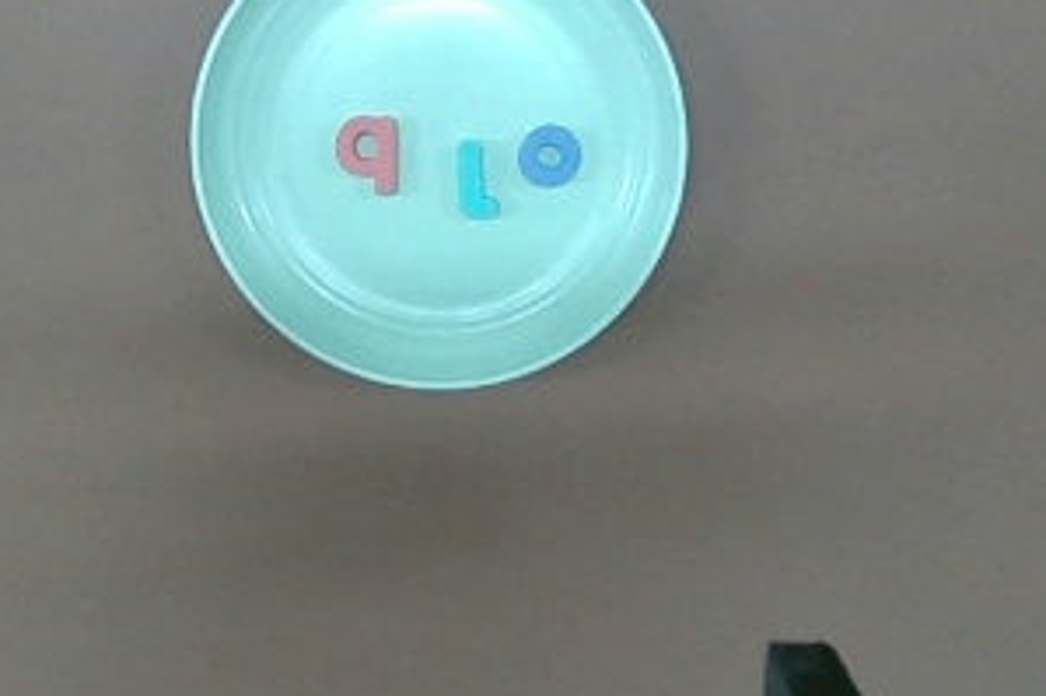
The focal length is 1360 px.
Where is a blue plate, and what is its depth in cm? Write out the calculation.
Position in the image: (439, 103)
Edge pixels: (194, 141), (683, 141)
Apparent size = 683 − 194 = 489 px
Actual size ≈ 19.4 cm
Depth = focal length × actual size / apparent size = 1360 × 19.4 / 489 = 54.0 cm
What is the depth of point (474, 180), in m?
0.56
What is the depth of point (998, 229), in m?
0.56
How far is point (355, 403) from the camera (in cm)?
57.5
